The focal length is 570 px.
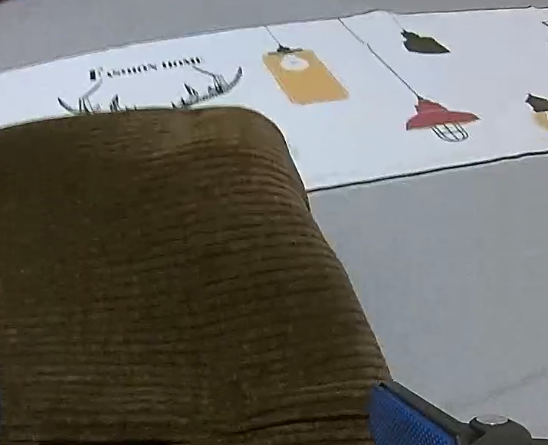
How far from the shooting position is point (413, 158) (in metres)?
0.455

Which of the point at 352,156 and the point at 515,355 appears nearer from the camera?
the point at 515,355

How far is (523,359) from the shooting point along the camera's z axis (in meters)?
0.313

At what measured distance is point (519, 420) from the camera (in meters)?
0.284

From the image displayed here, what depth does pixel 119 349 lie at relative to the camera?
9.85 inches

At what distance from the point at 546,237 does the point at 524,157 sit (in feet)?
0.326

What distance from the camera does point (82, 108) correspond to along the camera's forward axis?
0.514 meters

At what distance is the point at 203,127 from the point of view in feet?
1.030

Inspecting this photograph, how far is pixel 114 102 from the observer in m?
0.524

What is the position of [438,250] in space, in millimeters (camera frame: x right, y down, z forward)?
(112, 18, 377)

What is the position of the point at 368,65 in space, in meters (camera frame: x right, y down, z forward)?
(0.101, -0.162, 0.579)

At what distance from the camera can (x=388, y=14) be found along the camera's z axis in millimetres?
689

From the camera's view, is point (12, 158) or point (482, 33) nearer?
point (12, 158)

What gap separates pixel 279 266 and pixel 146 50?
1.392 feet

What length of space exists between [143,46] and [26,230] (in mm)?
391

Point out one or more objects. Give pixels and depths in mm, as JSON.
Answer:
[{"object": "pants", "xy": [83, 287], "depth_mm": 268}]

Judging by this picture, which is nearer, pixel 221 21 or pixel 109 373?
pixel 109 373
